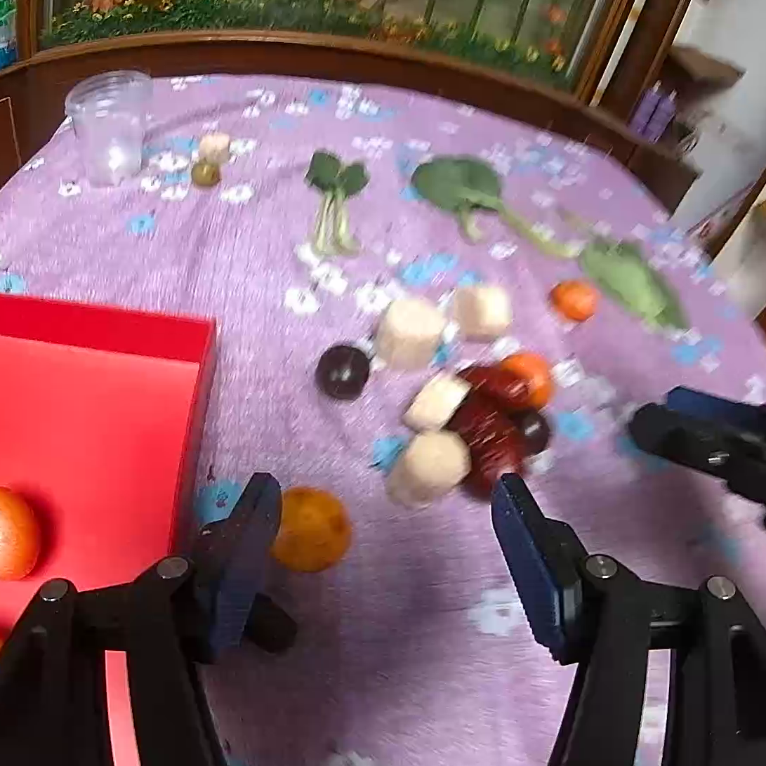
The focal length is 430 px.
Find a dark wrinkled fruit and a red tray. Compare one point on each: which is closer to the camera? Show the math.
Dark wrinkled fruit: pixel (343, 368), depth ≈ 20.6 cm
Red tray: pixel (78, 406), depth ≈ 16.8 cm
Comparison: 16.8 < 20.6
Answer: red tray
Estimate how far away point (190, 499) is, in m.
0.16
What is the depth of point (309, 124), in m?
0.43
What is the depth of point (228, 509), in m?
0.17
